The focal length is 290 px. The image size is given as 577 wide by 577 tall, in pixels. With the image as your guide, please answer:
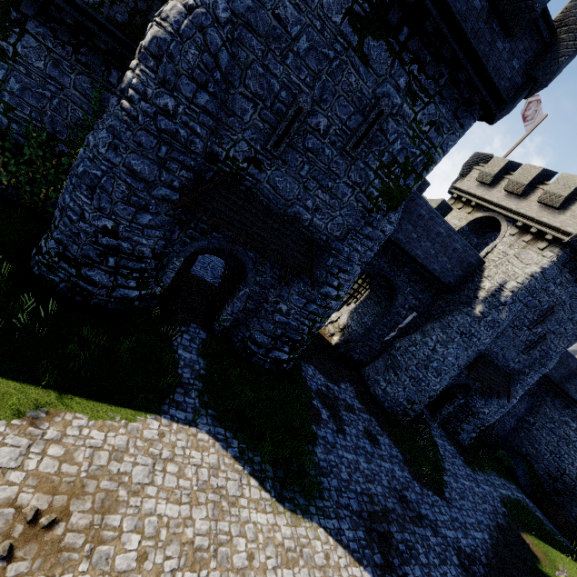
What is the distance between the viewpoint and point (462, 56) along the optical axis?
9.32 m

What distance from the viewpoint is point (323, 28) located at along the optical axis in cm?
859

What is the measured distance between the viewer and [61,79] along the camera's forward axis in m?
10.4

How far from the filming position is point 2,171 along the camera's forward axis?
11.4m

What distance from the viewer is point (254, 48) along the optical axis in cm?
854

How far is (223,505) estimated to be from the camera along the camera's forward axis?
8.09 m

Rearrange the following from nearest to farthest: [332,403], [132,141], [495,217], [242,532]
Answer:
[242,532]
[132,141]
[332,403]
[495,217]

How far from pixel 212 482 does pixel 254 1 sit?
1355 centimetres

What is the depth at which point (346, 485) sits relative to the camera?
38.9ft

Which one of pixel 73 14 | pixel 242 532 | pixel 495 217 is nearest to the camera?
pixel 242 532

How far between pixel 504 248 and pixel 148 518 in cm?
2189

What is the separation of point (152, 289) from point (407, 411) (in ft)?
57.1

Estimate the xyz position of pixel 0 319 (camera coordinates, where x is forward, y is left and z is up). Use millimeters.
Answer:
(7983, 7921, -845)

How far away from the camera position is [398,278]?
18.8 m

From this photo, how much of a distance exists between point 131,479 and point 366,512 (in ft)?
29.6

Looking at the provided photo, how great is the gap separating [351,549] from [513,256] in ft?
57.8

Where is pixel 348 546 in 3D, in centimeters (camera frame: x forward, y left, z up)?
(953, -197, -846)

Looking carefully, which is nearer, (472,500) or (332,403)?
(332,403)

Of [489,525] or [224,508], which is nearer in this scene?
[224,508]

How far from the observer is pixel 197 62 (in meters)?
8.10

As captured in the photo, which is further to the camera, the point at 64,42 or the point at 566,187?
the point at 566,187

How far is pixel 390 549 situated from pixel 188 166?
15.2 meters

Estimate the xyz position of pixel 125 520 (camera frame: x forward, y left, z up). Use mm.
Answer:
(6474, 3627, -5163)
